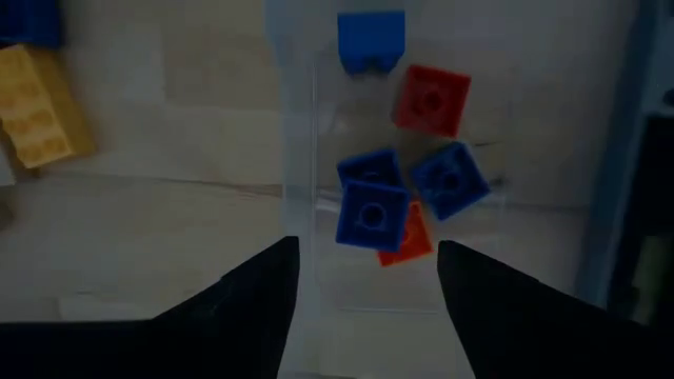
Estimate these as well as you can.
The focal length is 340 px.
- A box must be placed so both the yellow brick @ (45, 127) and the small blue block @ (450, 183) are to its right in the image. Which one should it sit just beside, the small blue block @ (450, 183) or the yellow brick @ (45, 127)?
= the yellow brick
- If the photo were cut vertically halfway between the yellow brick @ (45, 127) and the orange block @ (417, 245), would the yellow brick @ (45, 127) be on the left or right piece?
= left
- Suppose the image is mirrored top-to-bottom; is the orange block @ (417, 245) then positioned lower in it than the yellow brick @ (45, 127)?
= no
